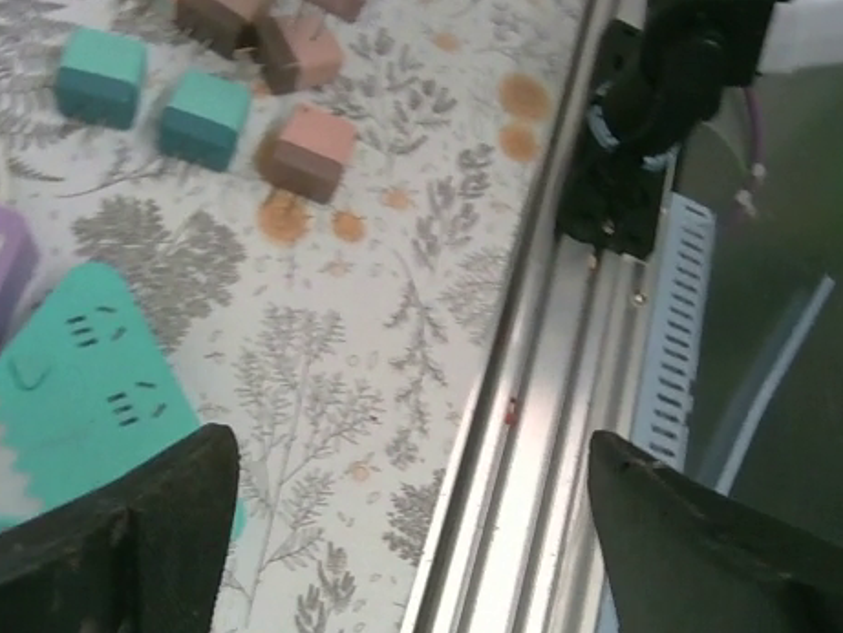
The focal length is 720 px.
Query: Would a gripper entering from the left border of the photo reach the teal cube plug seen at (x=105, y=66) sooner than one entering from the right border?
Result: Yes.
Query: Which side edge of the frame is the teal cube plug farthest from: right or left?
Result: Right.
